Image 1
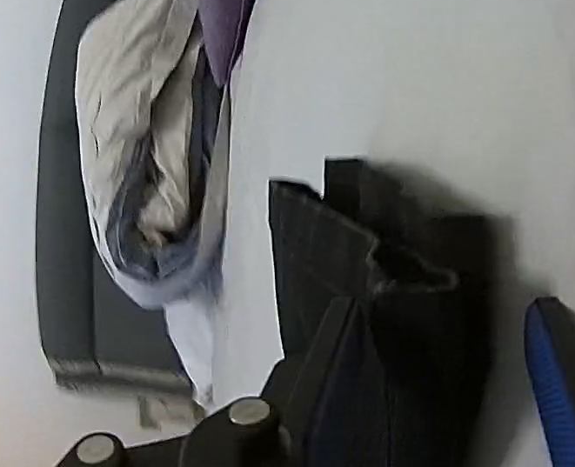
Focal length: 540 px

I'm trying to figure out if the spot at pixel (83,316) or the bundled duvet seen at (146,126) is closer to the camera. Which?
The bundled duvet seen at (146,126).
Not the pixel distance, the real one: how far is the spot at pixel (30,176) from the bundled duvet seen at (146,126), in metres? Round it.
1.19 metres.
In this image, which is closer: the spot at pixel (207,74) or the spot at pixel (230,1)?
The spot at pixel (230,1).
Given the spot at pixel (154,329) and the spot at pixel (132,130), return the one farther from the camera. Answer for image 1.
The spot at pixel (154,329).
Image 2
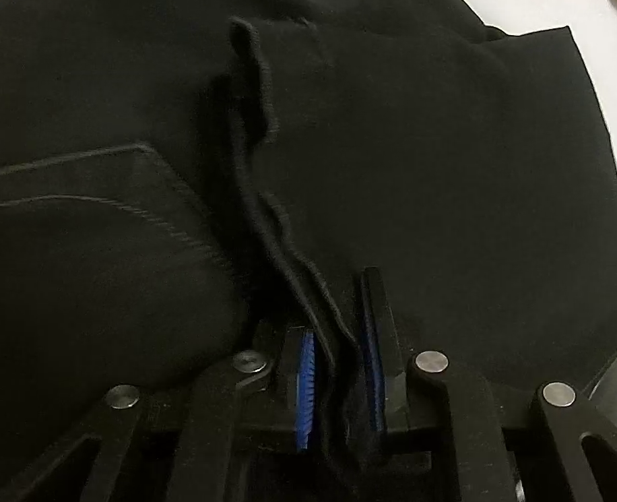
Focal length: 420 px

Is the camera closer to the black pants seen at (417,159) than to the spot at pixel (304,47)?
No.
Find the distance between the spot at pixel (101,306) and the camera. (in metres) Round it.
0.10 metres.
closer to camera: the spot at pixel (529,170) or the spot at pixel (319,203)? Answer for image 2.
The spot at pixel (319,203).
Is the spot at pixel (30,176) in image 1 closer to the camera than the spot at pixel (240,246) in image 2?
No.
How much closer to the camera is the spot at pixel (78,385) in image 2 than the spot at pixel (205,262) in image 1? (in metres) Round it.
1.04 metres.
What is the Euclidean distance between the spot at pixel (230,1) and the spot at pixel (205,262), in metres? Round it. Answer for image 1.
0.53 metres.
